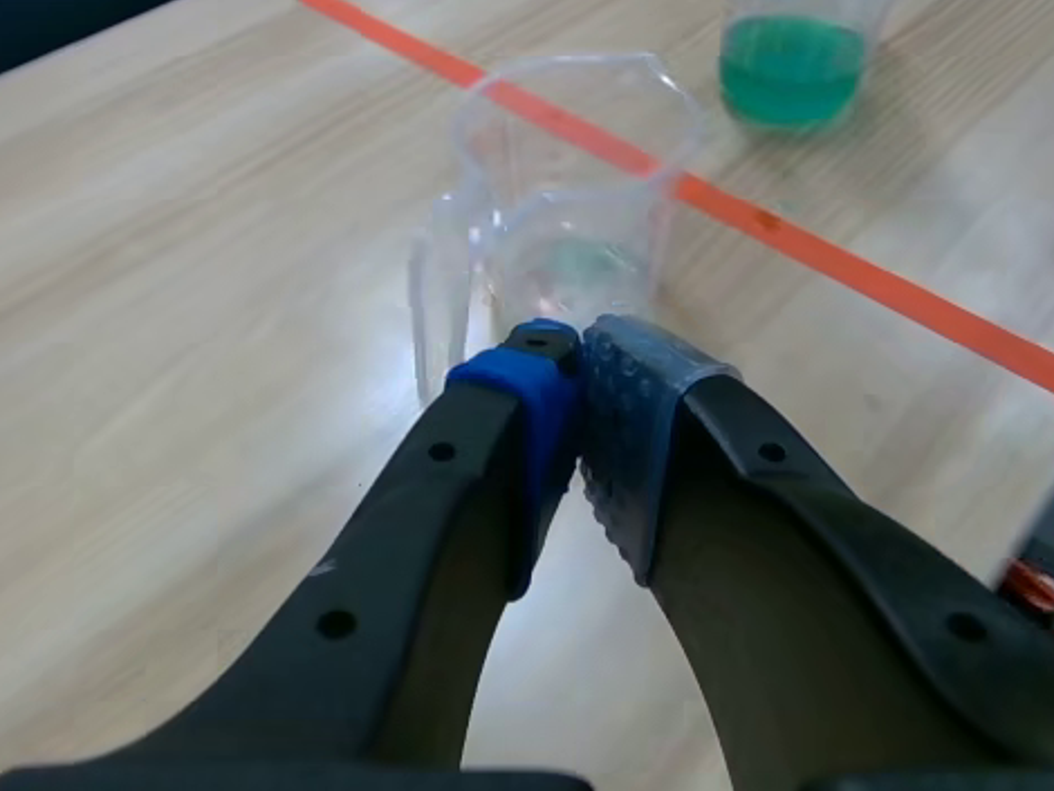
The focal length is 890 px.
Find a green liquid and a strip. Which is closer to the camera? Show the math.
Green liquid: at (790, 70), depth ≈ 43.7 cm
Strip: at (1030, 361), depth ≈ 34.6 cm
Compare the depths: 34.6 < 43.7
Closer to the camera: strip
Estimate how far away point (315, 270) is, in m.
0.411
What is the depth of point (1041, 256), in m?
0.387
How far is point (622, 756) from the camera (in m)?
0.257
